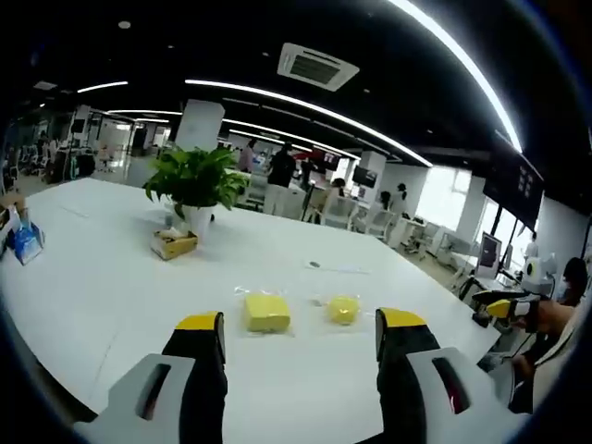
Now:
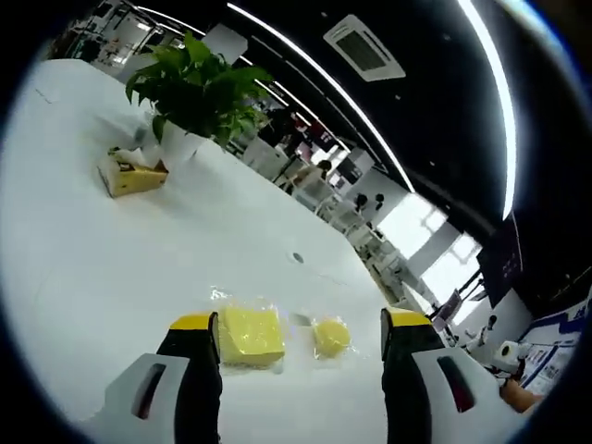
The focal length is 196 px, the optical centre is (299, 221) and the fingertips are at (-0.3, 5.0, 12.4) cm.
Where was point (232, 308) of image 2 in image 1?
[249, 293]
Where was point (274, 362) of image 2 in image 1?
[287, 328]
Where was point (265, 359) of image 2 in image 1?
[279, 324]
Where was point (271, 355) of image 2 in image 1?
[280, 318]
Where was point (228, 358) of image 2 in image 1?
[249, 325]
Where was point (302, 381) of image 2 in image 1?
[313, 342]
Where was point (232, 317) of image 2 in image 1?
[248, 298]
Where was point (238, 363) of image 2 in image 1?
[257, 329]
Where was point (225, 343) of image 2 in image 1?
[247, 316]
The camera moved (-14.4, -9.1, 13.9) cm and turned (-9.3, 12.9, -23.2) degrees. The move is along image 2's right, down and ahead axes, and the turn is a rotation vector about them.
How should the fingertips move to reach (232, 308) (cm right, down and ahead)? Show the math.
Match in image 1: (249, 293)
Lens distortion: large, but it mostly cancels out here
With the camera's turn undone = (249, 293) rotated by (9.3, -12.9, 23.2) degrees = (182, 229)
Shift in y = 229 - 308 = -79 px
Pixels from centre = 229 - 221 = 8 px
Depth = (focal length * move down - pixels from centre * move ahead) / shift = (196 * (-9.1) - 8 * 13.9) / (-79) = (-1783.6 - 111.2) / (-79) = -1894.8 / (-79) = 24.0 cm
Right of the camera ≈ -9.2 cm
Down from the camera ≈ 11.8 cm
Offset = (right, down, depth) - fingertips = (-9.2, 11.8, 24.0) - (-0.3, 5.0, 12.4) = (-8.9, 6.8, 11.6) cm
Is that point where the fingertips would close? no
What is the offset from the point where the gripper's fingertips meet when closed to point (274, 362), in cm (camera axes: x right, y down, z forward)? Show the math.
Match in image 1: (287, 328)
Lens distortion: too large to triangulate
Estimated depth ≈ 23.8 cm
Right of the camera ≈ -3.8 cm
Down from the camera ≈ 21.1 cm
Offset = (right, down, depth) - fingertips = (-3.8, 21.1, 23.8) - (-0.3, 5.0, 12.4) = (-3.5, 16.1, 11.4) cm
Is that point where the fingertips would close? no
